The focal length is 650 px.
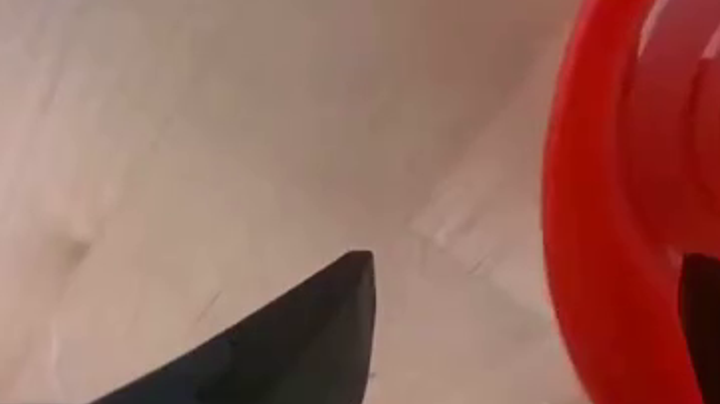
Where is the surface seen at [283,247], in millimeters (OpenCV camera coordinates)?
(-15, 9, 132)

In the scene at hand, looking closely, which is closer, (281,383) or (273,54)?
(281,383)

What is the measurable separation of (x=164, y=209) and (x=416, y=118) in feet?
0.175

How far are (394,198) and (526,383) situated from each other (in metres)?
0.049

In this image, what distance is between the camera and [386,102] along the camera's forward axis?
0.120 meters

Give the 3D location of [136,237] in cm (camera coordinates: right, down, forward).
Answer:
(-4.4, 0.7, 13.7)

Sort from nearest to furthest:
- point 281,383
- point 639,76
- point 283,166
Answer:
point 281,383 → point 639,76 → point 283,166

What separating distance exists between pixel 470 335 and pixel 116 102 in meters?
0.082

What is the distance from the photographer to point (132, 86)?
0.127m

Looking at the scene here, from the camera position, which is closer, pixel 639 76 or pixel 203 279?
pixel 639 76

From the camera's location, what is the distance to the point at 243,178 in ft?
0.423

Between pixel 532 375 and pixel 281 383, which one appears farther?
pixel 532 375

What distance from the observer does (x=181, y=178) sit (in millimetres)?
131

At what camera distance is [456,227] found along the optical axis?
12.5 centimetres

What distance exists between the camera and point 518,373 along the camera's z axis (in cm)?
13.3

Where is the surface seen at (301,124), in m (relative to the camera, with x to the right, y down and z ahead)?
(-0.010, -0.015, 0.124)

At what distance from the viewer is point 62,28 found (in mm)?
125

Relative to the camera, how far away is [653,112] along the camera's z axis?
106mm

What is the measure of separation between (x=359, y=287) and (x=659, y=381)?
0.151 ft

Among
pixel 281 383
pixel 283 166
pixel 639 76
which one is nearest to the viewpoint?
pixel 281 383

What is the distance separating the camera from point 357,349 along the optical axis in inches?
3.97

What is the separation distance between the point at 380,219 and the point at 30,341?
81 mm

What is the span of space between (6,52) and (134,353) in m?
0.064
